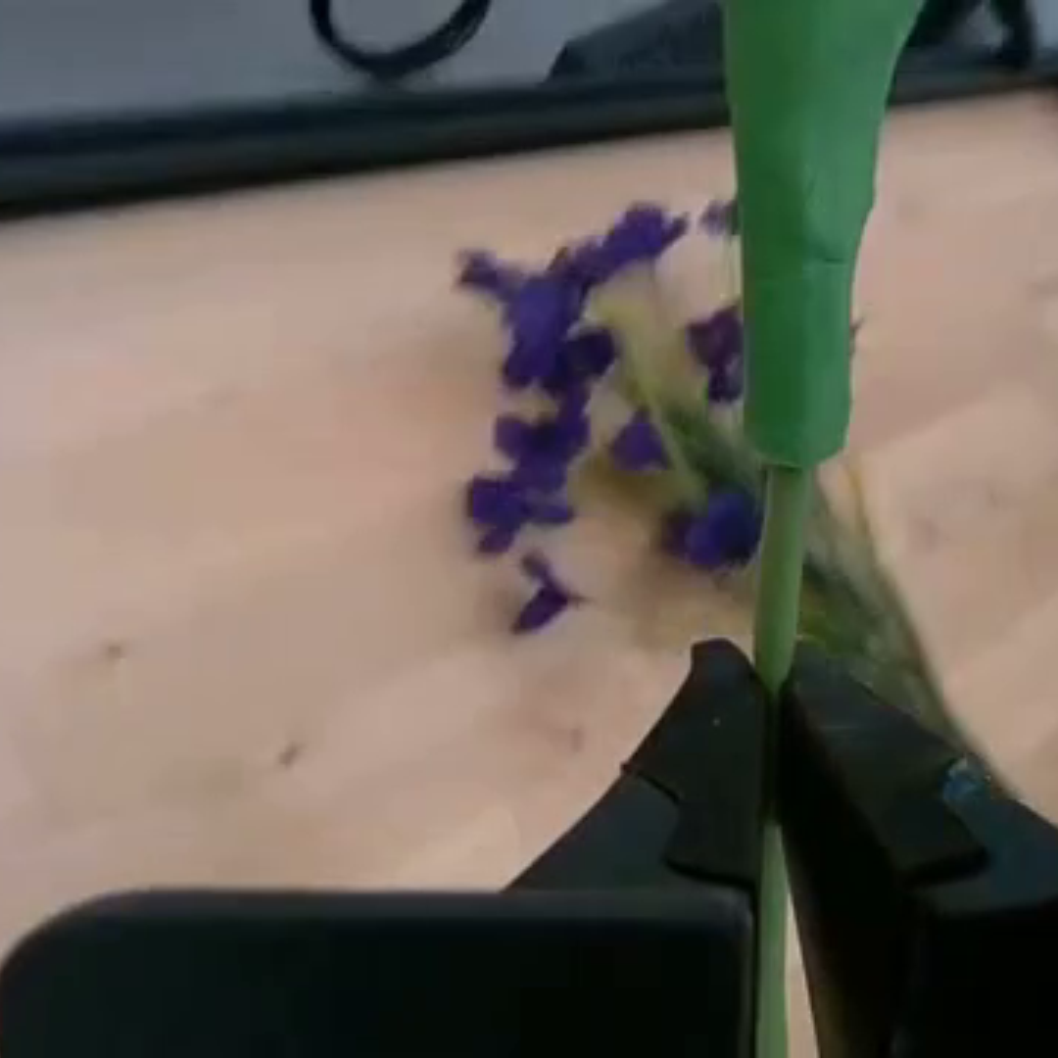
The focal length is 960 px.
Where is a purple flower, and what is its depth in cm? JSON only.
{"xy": [506, 504], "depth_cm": 30.5}
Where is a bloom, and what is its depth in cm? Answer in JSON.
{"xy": [709, 539], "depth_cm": 31.5}
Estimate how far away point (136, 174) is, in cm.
27.6
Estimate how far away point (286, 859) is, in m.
0.246
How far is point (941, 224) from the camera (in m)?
0.482
